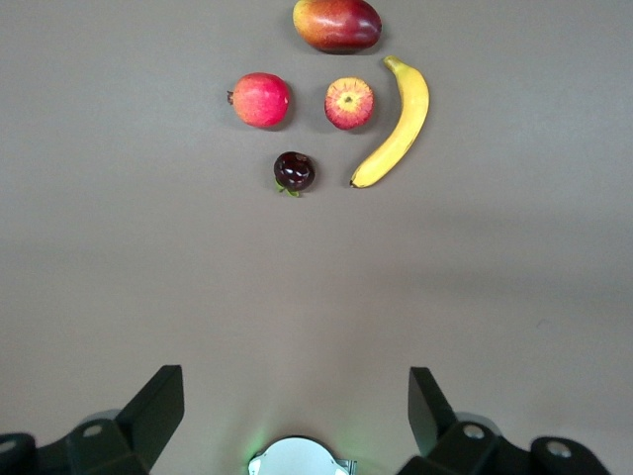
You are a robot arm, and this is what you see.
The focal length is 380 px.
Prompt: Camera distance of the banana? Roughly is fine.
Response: About 54 centimetres.

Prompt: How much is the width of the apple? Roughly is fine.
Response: About 7 centimetres.

